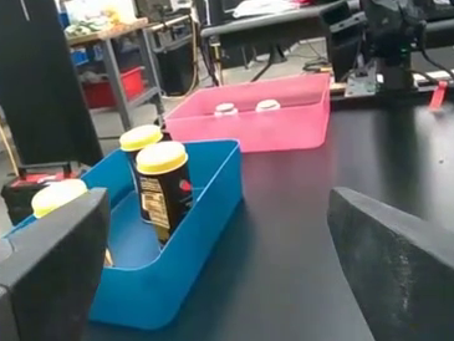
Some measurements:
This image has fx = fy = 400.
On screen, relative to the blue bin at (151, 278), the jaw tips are higher.
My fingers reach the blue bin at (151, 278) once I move 0.036 metres left, 0.153 metres down and 0.154 metres forward.
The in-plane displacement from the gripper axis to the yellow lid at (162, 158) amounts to 0.032 metres left and 0.101 metres down.
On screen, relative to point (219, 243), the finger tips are higher.
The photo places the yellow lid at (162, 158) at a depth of 0.390 metres.
